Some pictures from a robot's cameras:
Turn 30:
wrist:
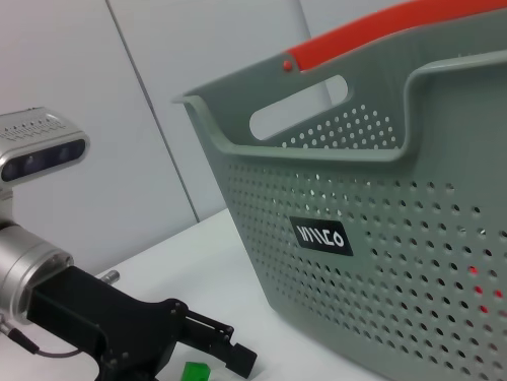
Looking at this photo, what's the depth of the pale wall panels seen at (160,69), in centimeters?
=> 79.2 centimeters
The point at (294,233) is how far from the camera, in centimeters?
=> 39.1 centimeters
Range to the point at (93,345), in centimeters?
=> 39.6 centimeters
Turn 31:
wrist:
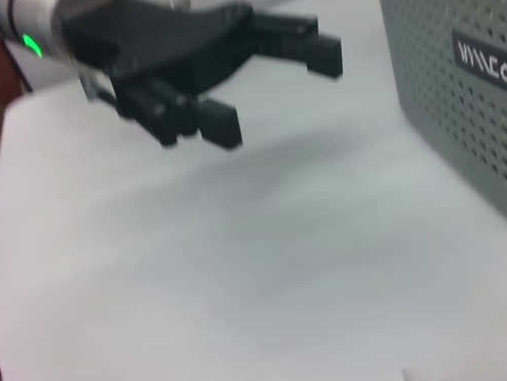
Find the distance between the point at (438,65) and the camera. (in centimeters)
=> 36.2 centimeters
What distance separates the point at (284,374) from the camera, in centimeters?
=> 32.2 centimeters
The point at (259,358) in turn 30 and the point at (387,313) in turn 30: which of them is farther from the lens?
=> The point at (259,358) in turn 30
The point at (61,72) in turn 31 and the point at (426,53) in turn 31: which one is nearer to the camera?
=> The point at (426,53) in turn 31
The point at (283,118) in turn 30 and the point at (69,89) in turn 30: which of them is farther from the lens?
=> The point at (283,118) in turn 30
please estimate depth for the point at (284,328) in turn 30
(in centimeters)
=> 49.0 centimeters
